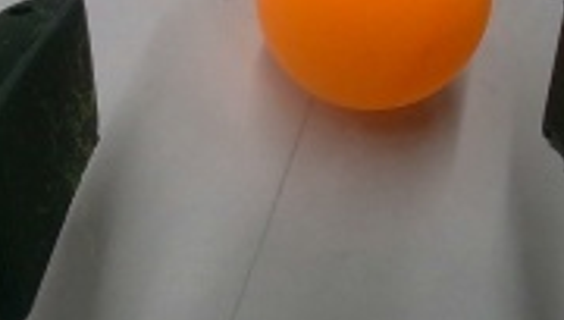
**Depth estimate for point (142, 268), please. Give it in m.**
The depth is 0.111 m.

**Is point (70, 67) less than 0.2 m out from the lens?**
yes

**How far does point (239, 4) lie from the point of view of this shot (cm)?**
Roughly 13.6 cm from the viewpoint.

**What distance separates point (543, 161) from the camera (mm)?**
About 134 mm.

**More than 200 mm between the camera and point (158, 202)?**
no

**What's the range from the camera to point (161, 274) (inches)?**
4.4 in.

